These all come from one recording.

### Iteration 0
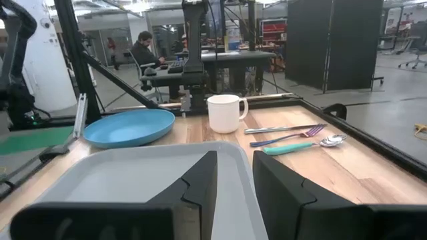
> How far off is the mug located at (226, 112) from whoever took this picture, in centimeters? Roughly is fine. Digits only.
57
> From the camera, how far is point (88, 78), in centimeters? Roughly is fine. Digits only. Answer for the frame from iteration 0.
70
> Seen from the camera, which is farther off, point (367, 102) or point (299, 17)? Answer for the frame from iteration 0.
point (299, 17)

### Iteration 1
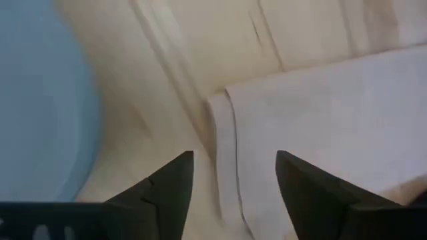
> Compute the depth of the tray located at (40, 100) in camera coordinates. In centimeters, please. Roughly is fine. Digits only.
11
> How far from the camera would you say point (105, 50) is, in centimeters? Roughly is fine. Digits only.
11
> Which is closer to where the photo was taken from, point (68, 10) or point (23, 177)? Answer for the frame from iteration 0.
point (23, 177)
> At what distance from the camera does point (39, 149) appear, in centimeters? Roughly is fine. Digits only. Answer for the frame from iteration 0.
64

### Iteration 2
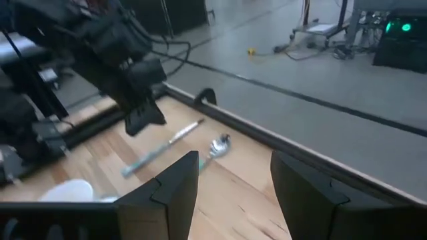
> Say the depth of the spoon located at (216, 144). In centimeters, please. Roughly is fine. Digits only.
46
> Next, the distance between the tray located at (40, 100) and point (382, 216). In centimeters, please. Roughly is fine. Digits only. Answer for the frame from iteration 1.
14

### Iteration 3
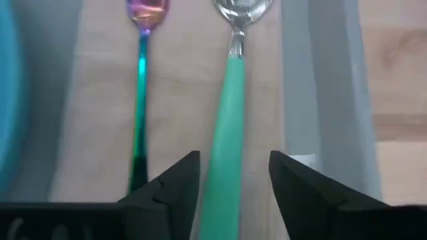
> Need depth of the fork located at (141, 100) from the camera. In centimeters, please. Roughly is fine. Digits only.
12
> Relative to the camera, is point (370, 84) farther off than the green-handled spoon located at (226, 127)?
yes

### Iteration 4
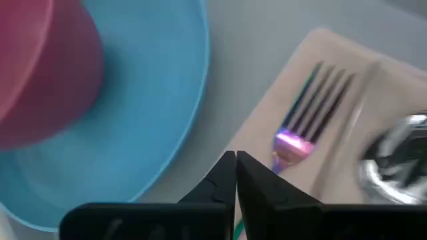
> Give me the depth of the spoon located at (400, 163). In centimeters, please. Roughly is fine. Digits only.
12
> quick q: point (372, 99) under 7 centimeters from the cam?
no
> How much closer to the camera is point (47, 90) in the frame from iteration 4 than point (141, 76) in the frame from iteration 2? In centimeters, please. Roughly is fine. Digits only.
25
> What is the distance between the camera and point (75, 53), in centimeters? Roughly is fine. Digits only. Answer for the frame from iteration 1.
11
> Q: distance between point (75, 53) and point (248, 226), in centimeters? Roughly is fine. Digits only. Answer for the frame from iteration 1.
16
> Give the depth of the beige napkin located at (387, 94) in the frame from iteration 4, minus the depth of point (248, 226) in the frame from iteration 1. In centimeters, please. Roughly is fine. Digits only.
-3
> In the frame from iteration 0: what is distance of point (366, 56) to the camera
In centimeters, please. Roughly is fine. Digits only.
382
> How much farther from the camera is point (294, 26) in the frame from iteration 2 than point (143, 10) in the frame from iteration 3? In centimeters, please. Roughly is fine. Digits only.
340
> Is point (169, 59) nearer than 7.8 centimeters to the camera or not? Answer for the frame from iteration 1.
no
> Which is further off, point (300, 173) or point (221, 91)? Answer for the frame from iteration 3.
point (221, 91)
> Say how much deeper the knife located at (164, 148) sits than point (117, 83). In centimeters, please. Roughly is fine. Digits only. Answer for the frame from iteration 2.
13
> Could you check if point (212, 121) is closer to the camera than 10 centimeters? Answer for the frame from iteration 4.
no
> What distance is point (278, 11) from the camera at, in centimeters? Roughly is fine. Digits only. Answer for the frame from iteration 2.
430
